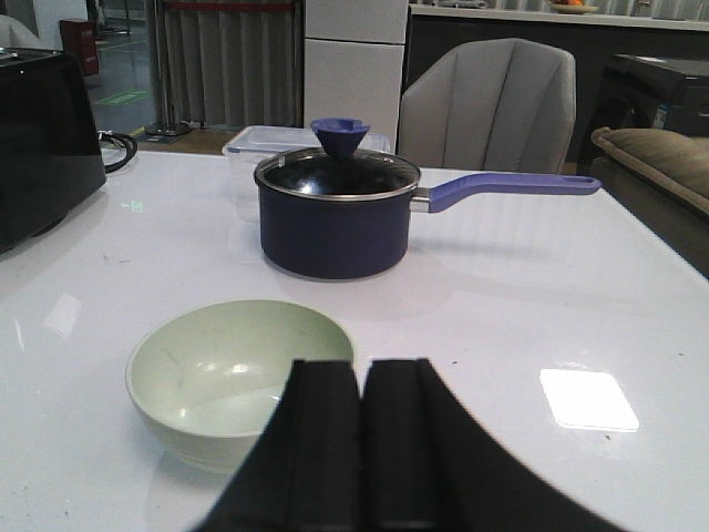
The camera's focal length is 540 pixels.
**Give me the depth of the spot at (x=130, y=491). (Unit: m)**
0.309 metres

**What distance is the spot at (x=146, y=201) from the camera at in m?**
0.711 metres

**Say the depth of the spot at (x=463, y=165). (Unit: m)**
1.620 metres

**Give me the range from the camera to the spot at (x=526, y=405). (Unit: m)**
0.391 metres

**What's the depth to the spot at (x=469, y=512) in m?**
0.069 metres

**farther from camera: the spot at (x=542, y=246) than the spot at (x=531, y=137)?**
No

